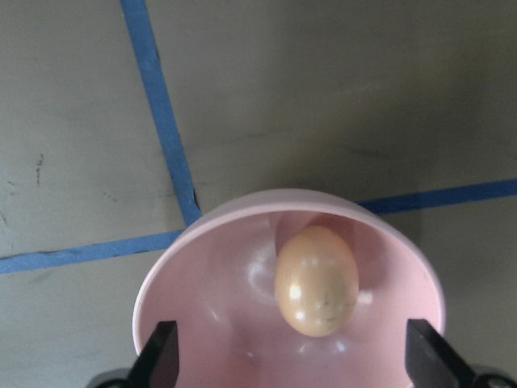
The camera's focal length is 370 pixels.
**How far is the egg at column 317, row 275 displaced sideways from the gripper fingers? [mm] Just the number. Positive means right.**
14

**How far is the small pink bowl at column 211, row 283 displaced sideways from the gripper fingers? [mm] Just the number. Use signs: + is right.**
-39

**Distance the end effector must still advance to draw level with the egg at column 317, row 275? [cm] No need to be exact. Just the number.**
2

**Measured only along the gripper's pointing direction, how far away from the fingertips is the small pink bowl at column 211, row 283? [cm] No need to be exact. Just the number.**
4

